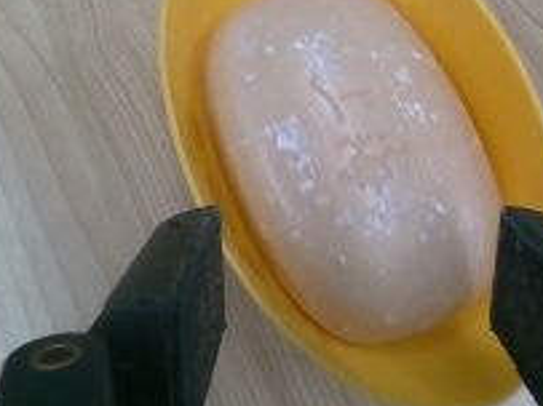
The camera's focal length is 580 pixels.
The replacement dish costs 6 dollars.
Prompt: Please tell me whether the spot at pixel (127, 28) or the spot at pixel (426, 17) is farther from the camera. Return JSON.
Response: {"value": "spot at pixel (127, 28)"}

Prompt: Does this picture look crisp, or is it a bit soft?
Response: It looks a bit soft and blurry, with little fine detail.

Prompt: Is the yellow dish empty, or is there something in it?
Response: Something is in it

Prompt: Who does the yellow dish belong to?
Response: I can't tell from the photo who owns it.

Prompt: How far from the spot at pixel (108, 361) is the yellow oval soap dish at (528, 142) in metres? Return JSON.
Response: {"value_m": 0.097}

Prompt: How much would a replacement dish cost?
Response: A replacement dish would cost 6 dollars.

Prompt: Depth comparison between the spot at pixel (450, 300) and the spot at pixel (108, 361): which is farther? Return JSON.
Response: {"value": "spot at pixel (450, 300)"}

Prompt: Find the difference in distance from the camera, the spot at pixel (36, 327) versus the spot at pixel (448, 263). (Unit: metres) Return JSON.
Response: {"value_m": 0.052}

